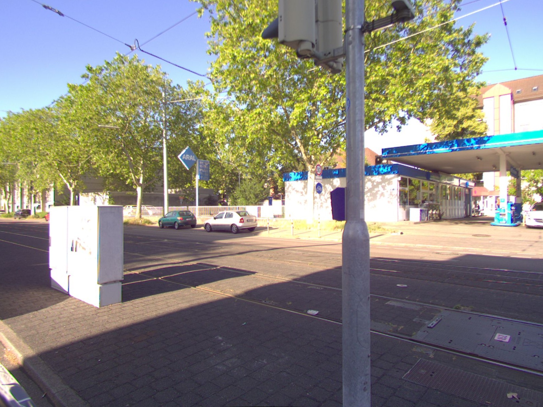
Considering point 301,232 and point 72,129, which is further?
point 72,129

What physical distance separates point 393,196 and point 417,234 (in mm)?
5810

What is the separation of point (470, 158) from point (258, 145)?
588 inches

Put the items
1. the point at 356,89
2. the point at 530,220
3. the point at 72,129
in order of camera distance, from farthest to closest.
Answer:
the point at 72,129 > the point at 530,220 > the point at 356,89

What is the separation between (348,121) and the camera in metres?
1.84

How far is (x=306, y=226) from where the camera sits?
70.0ft

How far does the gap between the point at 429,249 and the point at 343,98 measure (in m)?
12.3

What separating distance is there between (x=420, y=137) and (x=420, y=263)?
59.6m

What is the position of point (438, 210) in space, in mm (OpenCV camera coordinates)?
(13151, 559, 26961)

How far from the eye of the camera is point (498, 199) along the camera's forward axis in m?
50.0

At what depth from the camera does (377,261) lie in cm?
873

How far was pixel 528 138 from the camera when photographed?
18259 mm

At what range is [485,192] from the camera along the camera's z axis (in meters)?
48.3

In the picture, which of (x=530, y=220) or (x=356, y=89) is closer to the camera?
(x=356, y=89)

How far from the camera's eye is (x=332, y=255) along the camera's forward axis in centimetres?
968

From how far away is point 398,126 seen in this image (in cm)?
2080

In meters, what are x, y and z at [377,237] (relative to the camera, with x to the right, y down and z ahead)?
(5.19, 1.64, 16.71)

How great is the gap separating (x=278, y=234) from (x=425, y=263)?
12155mm

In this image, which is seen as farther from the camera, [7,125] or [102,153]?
[7,125]

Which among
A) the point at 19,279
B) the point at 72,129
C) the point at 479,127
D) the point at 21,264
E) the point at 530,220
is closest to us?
the point at 19,279

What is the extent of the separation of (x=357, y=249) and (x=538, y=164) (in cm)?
2447

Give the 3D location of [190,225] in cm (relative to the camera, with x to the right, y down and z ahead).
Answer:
(-623, 162, 2585)

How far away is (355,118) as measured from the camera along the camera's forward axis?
6.17 ft
